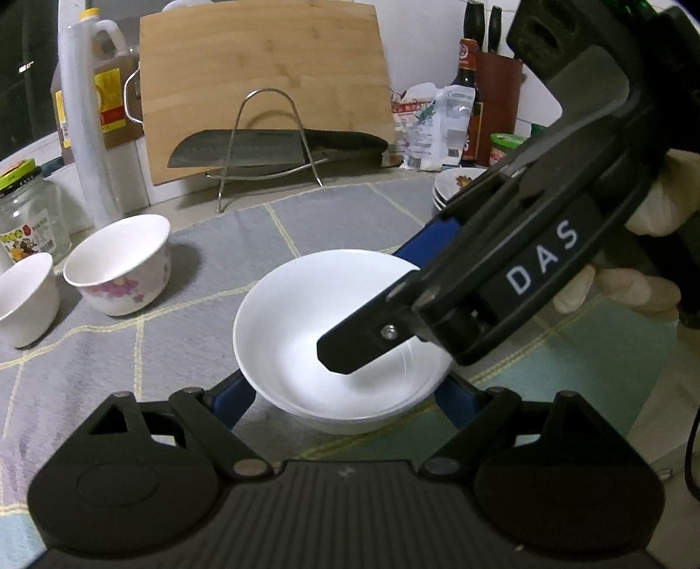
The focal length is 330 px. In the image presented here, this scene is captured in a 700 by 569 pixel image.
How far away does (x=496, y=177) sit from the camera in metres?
0.136

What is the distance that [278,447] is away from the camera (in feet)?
0.527

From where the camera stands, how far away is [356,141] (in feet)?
1.339

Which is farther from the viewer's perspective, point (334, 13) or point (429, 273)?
point (334, 13)

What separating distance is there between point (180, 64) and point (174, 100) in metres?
0.051

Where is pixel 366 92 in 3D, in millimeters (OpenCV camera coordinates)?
(29, -292, 412)

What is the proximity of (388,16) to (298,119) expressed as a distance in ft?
0.975

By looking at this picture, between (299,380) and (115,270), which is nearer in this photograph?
(299,380)

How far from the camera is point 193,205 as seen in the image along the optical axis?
16.08 inches

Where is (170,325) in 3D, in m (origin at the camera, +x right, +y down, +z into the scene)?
(-0.137, 0.026, 0.229)

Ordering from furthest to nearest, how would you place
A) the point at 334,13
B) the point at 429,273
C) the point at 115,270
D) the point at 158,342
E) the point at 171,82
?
the point at 334,13 → the point at 171,82 → the point at 115,270 → the point at 158,342 → the point at 429,273

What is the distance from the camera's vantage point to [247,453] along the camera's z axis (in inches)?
2.51

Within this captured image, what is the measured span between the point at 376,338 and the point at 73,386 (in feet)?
0.762

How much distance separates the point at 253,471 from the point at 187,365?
0.560 feet

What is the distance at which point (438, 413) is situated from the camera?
17.6 centimetres

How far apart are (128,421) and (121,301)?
7.38 inches

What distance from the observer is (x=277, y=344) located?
17.5cm

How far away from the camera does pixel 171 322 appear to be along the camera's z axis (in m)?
0.231

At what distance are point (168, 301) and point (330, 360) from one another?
201 millimetres

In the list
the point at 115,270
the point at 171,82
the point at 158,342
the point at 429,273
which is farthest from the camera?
the point at 171,82

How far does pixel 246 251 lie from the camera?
30.9 centimetres

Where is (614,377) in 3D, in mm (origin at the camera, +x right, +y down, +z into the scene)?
(203, 64, 178)

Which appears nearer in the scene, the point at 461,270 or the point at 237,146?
the point at 461,270
